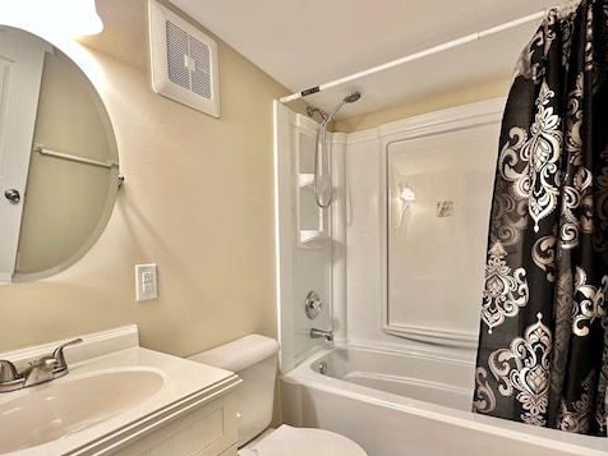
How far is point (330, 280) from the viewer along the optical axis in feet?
7.95

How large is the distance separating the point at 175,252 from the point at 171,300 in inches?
7.6

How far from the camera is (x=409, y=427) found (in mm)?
1361

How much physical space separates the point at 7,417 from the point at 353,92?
7.08 feet

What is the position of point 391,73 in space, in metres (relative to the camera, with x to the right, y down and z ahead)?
(0.47, -0.84, 1.92)

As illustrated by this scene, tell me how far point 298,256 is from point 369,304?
2.37 ft

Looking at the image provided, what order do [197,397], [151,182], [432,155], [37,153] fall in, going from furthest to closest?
[432,155]
[151,182]
[37,153]
[197,397]

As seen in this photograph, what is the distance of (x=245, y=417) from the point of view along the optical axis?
4.15 feet

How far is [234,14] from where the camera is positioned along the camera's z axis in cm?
141

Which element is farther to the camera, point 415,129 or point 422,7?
point 415,129

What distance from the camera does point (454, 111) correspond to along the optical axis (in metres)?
2.13

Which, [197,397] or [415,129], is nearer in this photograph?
[197,397]

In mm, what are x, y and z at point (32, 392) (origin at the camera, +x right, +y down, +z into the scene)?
(-672, 408, 717)

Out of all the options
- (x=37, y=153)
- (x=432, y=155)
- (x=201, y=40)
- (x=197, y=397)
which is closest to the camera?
(x=197, y=397)

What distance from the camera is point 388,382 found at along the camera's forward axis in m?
2.11

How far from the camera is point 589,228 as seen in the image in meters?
1.23

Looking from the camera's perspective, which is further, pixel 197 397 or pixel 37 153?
pixel 37 153

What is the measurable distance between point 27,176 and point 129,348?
1.99ft

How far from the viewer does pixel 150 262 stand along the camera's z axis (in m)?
1.15

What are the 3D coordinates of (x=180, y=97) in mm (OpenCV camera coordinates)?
(-495, -507, 1299)

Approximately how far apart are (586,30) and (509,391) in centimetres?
140

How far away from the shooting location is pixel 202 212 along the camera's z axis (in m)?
1.38

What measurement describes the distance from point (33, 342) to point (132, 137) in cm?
72
